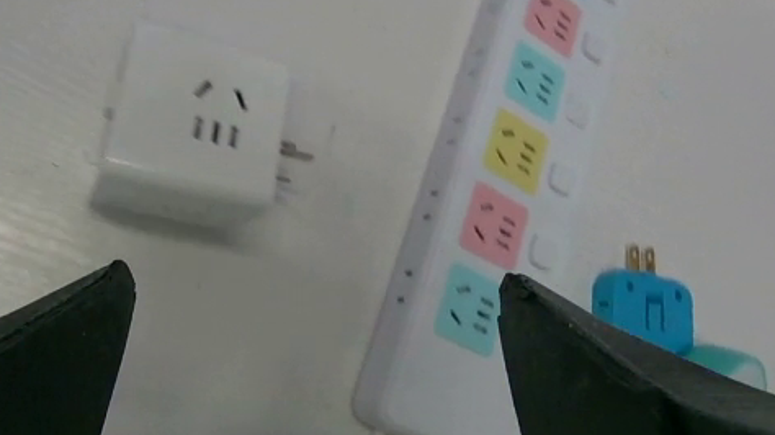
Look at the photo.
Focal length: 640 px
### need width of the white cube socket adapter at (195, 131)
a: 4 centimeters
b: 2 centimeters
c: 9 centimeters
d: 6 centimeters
d: 6 centimeters

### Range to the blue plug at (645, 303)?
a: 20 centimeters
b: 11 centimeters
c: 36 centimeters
c: 36 centimeters

